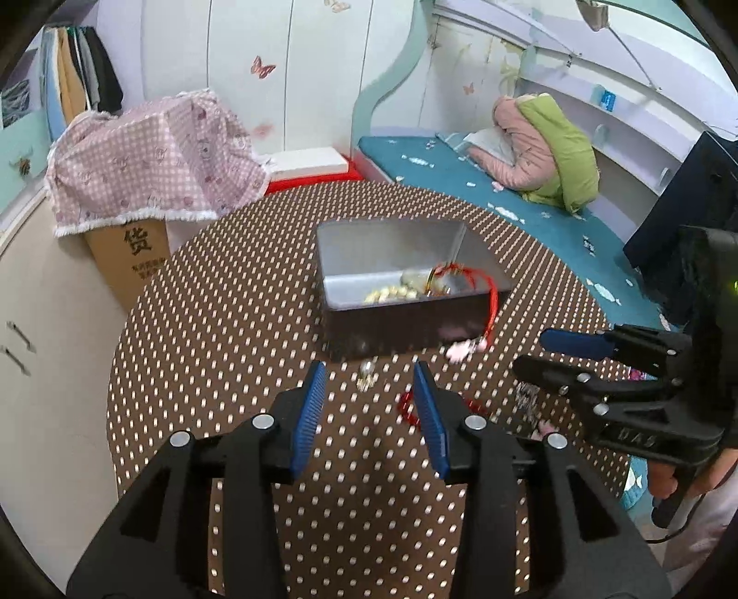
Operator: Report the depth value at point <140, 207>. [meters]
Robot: Close to 0.620 meters.
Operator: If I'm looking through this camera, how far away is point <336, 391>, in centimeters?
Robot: 20.0 centimeters, roughly.
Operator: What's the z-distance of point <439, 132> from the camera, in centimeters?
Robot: I'd say 153.3 centimeters.
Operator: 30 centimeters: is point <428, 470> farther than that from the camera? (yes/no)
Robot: no
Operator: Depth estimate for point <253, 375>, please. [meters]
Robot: About 0.200 meters.
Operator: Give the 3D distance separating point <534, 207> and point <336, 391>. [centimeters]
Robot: It comes to 130.0 centimeters.
